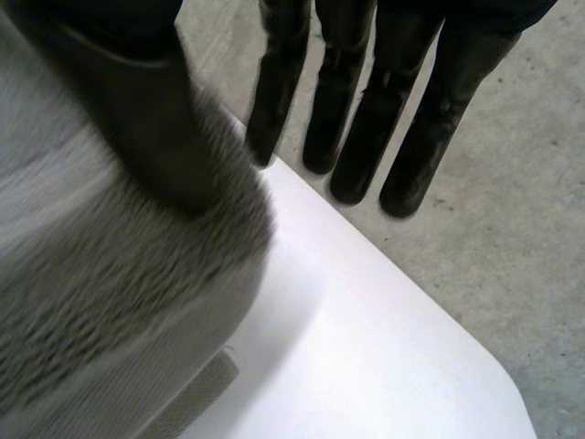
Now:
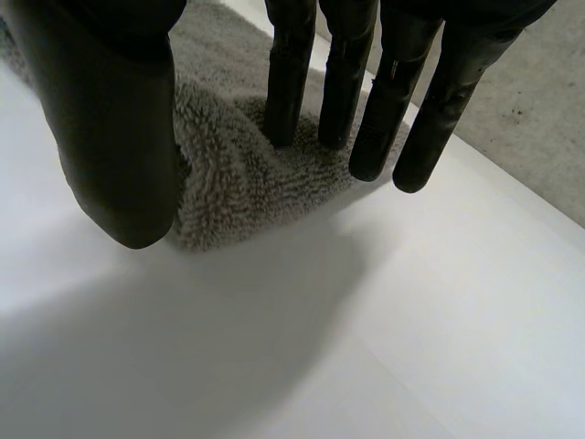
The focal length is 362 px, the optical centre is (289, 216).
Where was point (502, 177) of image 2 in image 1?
[292, 188]
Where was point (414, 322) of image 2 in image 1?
out of view
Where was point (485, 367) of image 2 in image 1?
out of view
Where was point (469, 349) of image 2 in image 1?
out of view
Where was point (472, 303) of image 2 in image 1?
out of view
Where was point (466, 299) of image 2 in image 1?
out of view
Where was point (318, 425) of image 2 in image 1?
out of view
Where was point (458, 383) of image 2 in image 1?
out of view
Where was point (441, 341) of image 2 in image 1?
out of view
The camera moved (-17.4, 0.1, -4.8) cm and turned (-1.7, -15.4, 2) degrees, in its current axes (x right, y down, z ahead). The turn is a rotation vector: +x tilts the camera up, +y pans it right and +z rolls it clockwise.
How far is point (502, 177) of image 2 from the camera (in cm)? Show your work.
In image 1: (292, 188)
Lens distortion: small
Corrected for the turn = (292, 188) rotated by (1.7, 15.4, -2) degrees = (391, 174)
Shift in x = 391 − 502 = -111 px
Pixels from centre = 391 − 289 = 102 px
Depth = (focal length × move right − pixels from centre × move ahead) ÷ shift = (362 × (-17.4) − 102 × (-4.8)) ÷ (-111) = (-6298.8 − (-489.6)) ÷ (-111) = -5809.2 ÷ (-111) = 52.3 cm
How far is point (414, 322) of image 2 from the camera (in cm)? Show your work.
In image 1: out of view, so can't triangulate
Depth ≈ 15.9 cm
